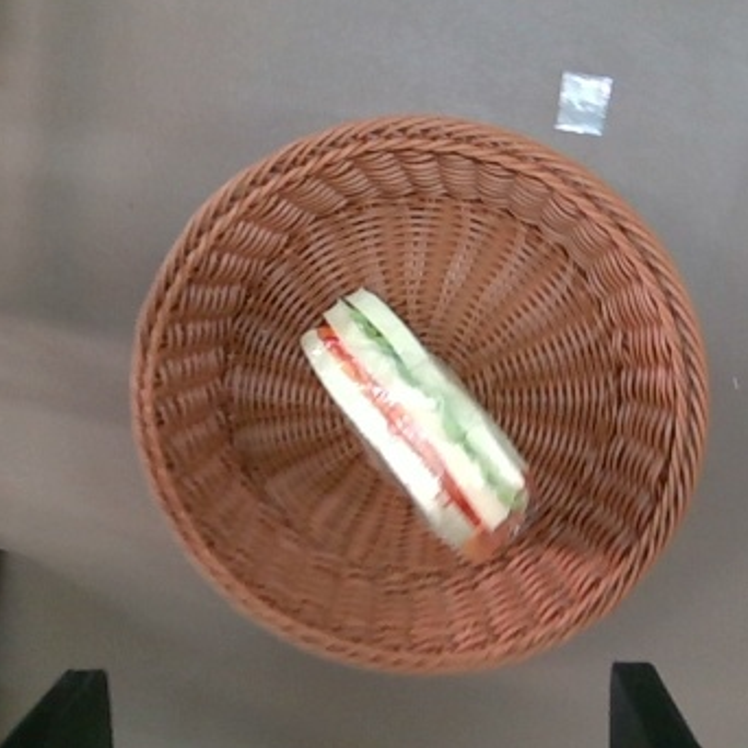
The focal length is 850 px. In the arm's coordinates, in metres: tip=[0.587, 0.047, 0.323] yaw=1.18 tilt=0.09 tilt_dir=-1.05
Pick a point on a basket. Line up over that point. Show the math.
Basket: at (506, 254)
Where the gripper would land: (417, 351)
Gap right in the image ≈ 0.046 m
Gap up in the image ≈ 0.041 m
Image right, in the arm's axes = (cos(yaw), sin(yaw)) = (cos(1.18), sin(1.18)) = (0.381, 0.925)
Image up, in the arm's axes = (-sin(yaw), cos(yaw)) = (-0.925, 0.381)
Move = gap right * image right + gap up * image up = 0.046 * (0.381, 0.925) + 0.041 * (-0.925, 0.381) = (-0.020, 0.058) m
Goal = tip + move = (0.587, 0.047) + (-0.020, 0.058) = (0.567, 0.105) m
Distance to move = sqrt((-0.020)^2 + 0.058^2) = 0.061 m
Already lined up (within 0.02 m)? 0.061 >= 0.02, so no
